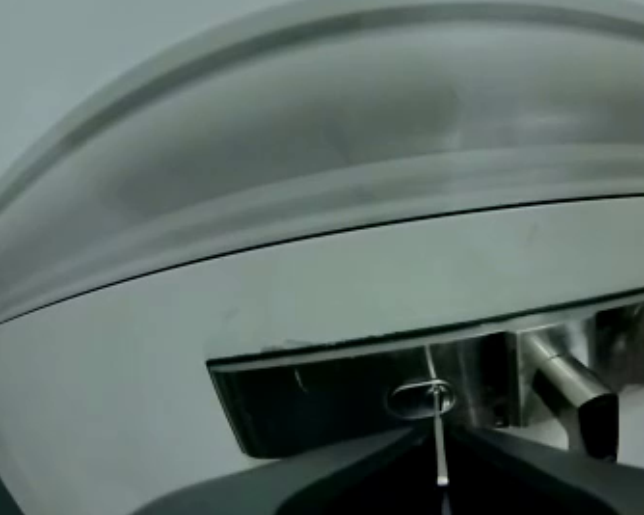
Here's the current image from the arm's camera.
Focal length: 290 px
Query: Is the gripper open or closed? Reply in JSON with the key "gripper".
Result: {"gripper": "closed"}
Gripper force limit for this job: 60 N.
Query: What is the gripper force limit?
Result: 60 N
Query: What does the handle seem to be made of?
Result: Shiny metal
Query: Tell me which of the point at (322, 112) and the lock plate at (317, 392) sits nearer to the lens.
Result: The point at (322, 112)
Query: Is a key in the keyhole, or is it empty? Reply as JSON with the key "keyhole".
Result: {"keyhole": "key inserted"}
